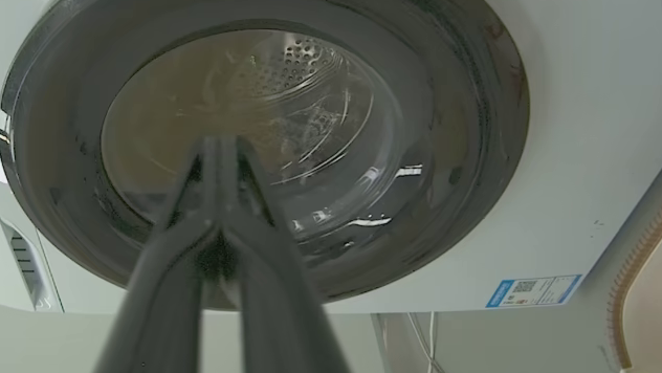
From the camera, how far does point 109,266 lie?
1.869ft

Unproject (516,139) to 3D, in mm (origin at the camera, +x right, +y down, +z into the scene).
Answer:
(163, -45, 512)

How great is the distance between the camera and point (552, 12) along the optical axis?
0.469 m

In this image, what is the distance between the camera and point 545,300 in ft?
2.704

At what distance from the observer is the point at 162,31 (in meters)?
0.371

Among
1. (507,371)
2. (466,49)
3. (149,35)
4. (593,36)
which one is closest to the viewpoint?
(149,35)

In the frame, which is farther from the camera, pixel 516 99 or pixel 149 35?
pixel 516 99

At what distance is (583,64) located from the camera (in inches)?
20.53

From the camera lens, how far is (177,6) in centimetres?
35.5

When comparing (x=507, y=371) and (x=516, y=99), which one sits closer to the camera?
(x=516, y=99)

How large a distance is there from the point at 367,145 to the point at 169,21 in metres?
0.290

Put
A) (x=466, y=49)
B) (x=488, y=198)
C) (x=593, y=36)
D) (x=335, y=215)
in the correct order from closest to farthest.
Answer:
(x=466, y=49) < (x=593, y=36) < (x=488, y=198) < (x=335, y=215)

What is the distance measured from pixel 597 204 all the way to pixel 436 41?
0.365 m

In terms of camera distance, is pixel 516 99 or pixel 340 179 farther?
pixel 340 179

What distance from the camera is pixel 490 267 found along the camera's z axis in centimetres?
73.8

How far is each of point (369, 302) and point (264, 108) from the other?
338mm

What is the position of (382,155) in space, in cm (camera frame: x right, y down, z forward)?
(5.2, -3.5, 58.5)

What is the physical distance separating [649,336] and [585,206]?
0.546 ft

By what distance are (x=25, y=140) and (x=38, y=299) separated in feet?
1.071

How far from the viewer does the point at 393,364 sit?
1.499 metres

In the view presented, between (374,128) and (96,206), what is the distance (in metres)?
0.309

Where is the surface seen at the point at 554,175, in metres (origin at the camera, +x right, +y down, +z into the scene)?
(0.237, -0.015, 0.629)

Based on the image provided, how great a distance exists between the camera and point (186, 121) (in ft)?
1.735
